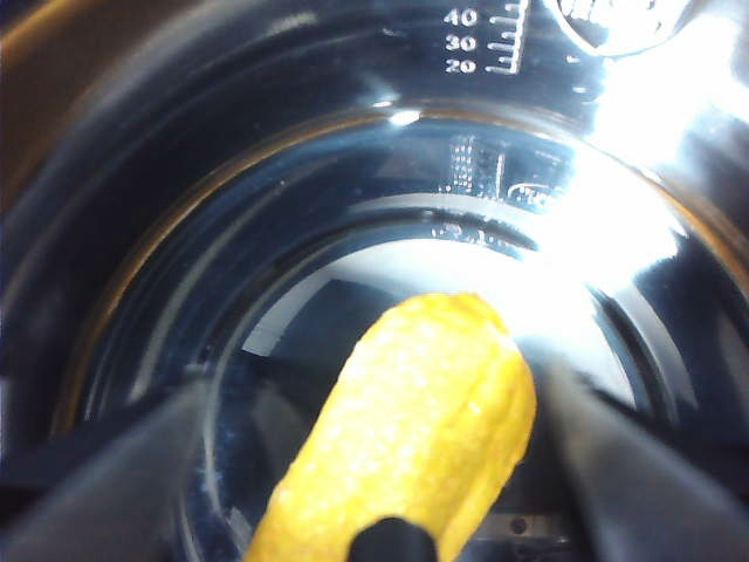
what sideways move puts the gripper in line with the corn at (417,439)?
Answer:
0.2 inches right
What's the camera depth reading for the corn at (417,439)?
Answer:
3.6 inches
